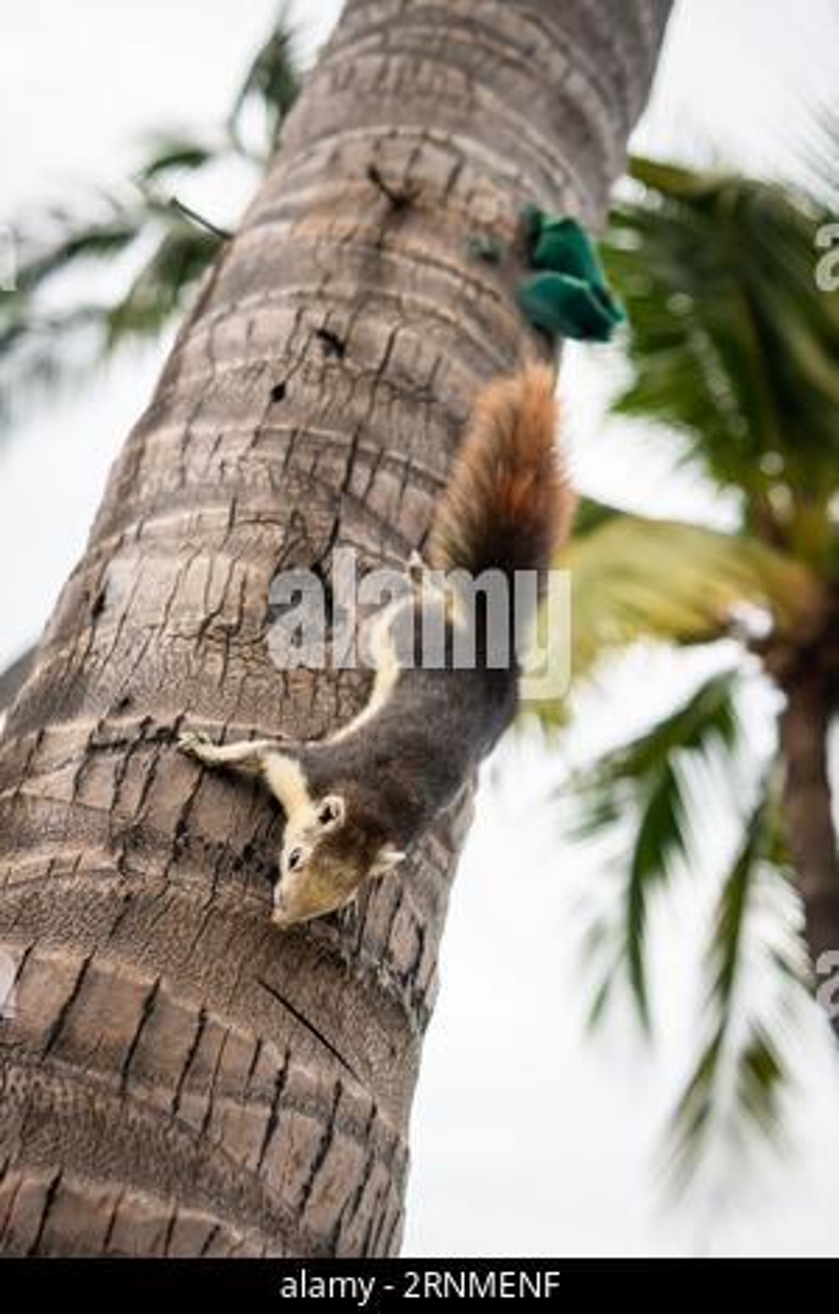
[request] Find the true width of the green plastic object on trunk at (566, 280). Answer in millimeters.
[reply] Maybe 54 mm.
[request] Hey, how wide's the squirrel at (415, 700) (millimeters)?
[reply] Somewhere near 83 mm.
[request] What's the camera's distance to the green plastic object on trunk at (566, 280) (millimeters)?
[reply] About 1223 mm from the camera.
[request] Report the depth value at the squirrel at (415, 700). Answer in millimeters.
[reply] Roughly 1089 mm.
